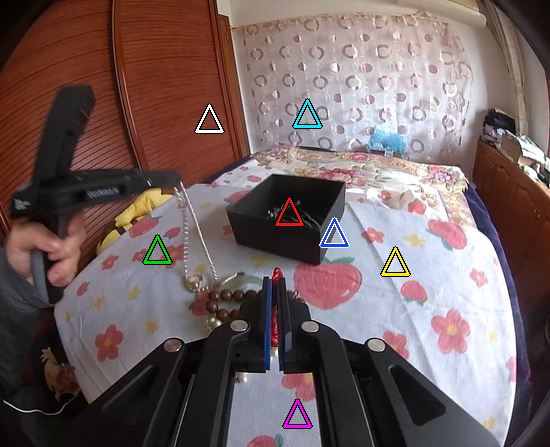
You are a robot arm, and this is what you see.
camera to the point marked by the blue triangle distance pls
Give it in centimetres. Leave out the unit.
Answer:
29
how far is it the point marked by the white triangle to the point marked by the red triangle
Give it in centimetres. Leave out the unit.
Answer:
107
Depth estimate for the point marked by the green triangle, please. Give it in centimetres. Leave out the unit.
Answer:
32
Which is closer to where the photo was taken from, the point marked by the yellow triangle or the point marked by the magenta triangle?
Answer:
point marked by the magenta triangle
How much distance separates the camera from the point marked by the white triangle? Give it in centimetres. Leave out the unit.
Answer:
109
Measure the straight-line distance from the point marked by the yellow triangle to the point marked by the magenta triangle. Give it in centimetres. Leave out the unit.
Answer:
21
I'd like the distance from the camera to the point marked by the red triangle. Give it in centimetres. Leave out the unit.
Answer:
34
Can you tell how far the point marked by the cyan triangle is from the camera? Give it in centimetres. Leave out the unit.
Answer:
187
